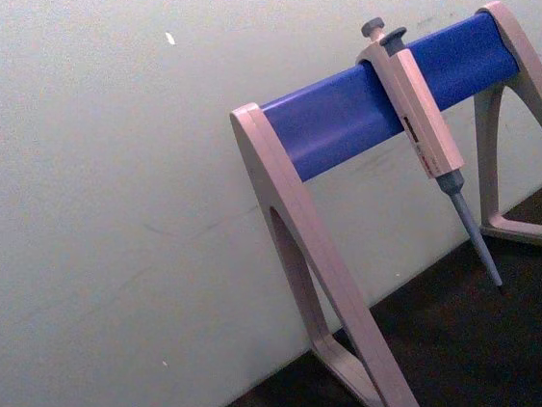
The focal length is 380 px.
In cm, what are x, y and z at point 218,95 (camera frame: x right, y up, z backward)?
(-5.0, 10.2, -36.1)

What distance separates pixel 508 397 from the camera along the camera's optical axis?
0.722 ft

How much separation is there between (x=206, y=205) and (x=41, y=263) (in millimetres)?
153

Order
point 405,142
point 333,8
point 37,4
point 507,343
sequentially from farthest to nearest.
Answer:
1. point 405,142
2. point 333,8
3. point 37,4
4. point 507,343

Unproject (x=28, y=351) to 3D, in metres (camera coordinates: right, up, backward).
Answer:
(-0.220, -0.134, -0.355)

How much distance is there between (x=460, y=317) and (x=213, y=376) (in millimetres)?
258

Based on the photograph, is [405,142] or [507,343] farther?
[405,142]

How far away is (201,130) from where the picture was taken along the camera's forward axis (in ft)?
1.191

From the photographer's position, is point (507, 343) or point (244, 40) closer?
point (507, 343)

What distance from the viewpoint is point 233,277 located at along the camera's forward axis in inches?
15.62

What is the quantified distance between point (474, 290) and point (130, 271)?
31.5cm

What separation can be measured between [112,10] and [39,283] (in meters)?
0.247

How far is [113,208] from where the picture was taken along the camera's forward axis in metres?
0.353

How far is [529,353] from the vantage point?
0.239 meters

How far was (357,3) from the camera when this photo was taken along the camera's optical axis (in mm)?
383

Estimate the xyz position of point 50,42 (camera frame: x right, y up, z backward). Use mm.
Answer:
(-182, 133, -316)

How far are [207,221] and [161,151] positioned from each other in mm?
80

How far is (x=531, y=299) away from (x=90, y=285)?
376 millimetres

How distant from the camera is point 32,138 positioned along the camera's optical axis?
325mm

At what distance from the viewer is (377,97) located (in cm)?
21.4

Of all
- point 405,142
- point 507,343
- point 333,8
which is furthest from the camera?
point 405,142

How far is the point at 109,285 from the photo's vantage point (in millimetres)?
365

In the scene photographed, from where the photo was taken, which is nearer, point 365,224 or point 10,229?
point 10,229
